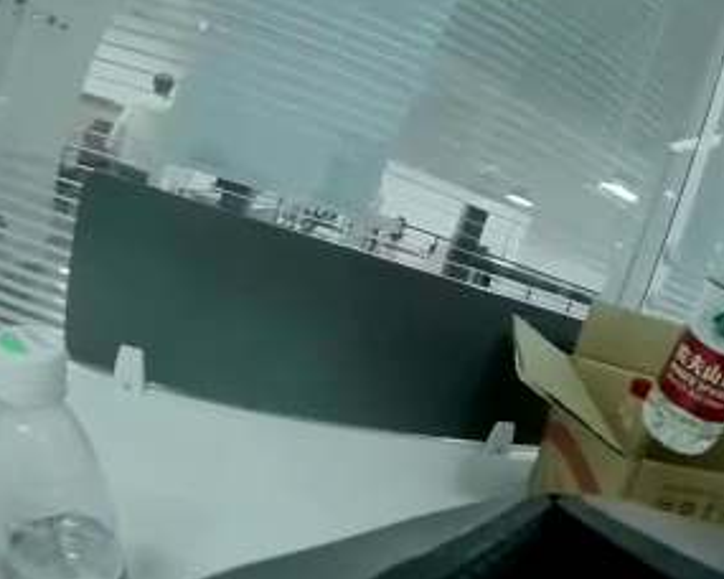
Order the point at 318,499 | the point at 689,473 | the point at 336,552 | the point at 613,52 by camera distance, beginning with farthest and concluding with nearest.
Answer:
the point at 613,52 → the point at 318,499 → the point at 689,473 → the point at 336,552

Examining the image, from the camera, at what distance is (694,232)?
21.09 inches

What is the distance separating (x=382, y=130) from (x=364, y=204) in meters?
0.11

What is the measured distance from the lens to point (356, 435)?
0.56m

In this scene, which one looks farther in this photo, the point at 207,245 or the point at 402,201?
the point at 402,201

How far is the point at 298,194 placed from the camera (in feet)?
1.87

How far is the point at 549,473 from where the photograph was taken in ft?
1.25

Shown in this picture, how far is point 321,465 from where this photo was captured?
476 mm

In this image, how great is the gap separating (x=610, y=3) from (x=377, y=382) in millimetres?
731

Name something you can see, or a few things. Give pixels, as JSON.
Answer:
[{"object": "bottle", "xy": [704, 374]}, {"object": "open cardboard box", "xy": [608, 450]}]

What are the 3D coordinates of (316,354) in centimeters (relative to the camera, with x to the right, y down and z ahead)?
(-6.2, 8.5, 53.9)

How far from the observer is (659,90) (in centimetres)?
50.1

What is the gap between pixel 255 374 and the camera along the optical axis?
545 mm

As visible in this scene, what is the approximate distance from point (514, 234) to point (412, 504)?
1.374 feet

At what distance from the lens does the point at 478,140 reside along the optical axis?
54.6 cm

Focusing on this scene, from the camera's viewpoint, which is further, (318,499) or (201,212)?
(201,212)

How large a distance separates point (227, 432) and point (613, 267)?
656 mm

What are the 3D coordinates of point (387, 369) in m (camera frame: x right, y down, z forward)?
(0.032, 0.111, 0.546)
